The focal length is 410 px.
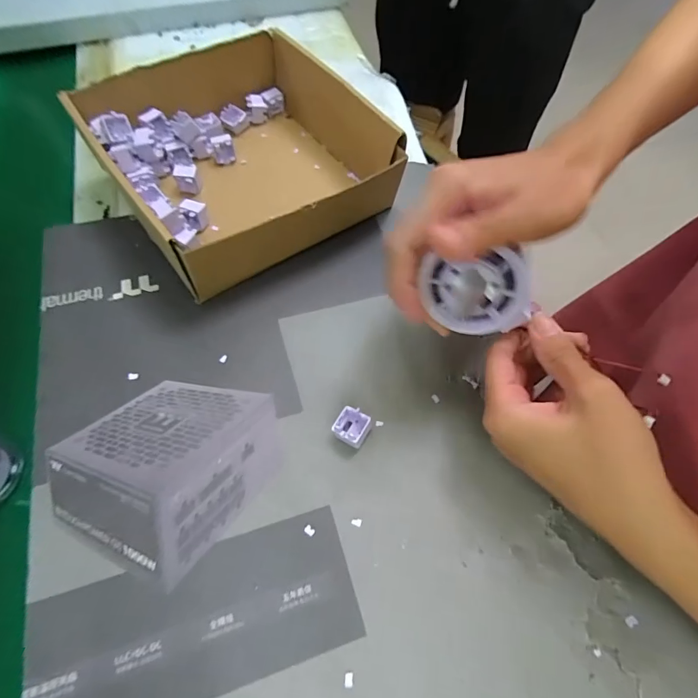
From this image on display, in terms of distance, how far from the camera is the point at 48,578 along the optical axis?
8.78 inches

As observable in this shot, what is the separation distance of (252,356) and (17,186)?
1.792 feet

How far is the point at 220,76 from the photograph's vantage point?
1.291 ft

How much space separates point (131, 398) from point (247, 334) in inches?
3.53

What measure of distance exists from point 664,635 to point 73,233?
496mm

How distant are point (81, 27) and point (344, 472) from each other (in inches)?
23.26

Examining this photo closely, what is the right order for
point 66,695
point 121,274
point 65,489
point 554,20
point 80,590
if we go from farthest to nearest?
point 554,20, point 121,274, point 65,489, point 80,590, point 66,695

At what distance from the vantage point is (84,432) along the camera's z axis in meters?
0.265

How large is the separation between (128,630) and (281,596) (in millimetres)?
81

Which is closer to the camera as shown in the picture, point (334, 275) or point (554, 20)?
point (334, 275)

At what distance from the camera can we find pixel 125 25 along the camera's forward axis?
1.613ft

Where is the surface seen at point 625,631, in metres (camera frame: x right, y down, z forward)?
(0.153, 0.157, 0.226)

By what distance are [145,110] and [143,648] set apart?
1.346ft

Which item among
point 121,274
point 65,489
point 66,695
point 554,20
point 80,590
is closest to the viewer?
point 66,695

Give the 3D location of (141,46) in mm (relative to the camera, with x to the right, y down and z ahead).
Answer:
(-251, -366, 493)

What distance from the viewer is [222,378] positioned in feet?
0.950

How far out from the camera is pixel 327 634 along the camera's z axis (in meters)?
0.222

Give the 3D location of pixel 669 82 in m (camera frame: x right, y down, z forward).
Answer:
(0.178, -0.148, 0.227)

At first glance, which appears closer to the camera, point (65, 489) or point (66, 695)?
point (66, 695)

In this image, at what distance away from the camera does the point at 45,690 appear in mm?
201

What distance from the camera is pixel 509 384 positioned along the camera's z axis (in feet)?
0.760

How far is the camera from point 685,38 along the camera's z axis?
0.224 meters
